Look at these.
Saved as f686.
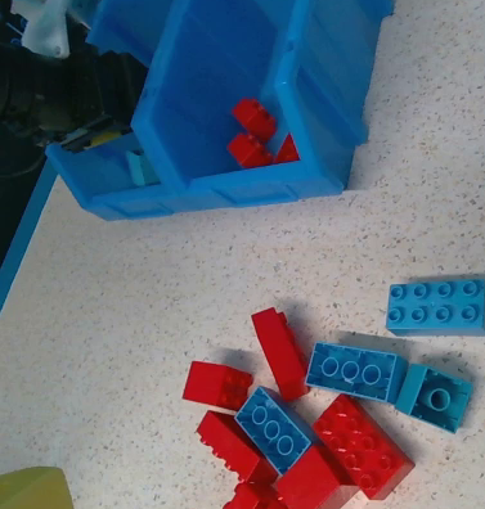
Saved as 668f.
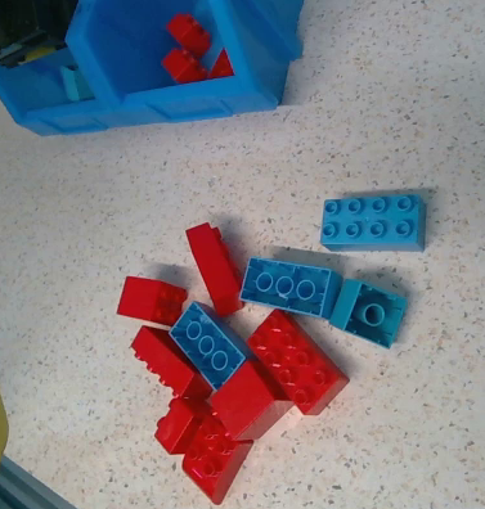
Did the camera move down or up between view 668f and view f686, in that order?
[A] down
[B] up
[B] up
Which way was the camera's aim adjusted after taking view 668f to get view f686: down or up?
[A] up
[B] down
[A] up
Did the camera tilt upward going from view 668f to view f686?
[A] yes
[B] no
[A] yes
